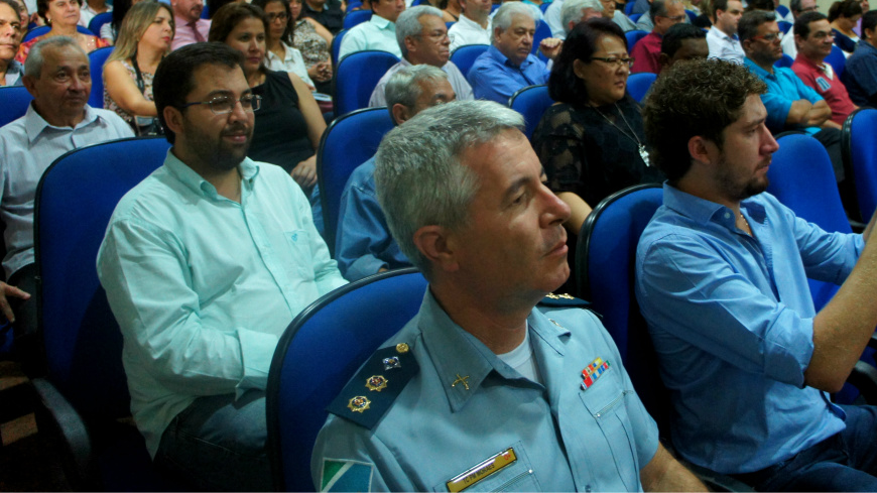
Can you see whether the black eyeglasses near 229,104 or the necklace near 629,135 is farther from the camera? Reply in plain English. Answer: The farther one is the necklace.
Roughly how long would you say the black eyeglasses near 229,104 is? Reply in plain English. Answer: I make the black eyeglasses near 229,104 about 15 cm.
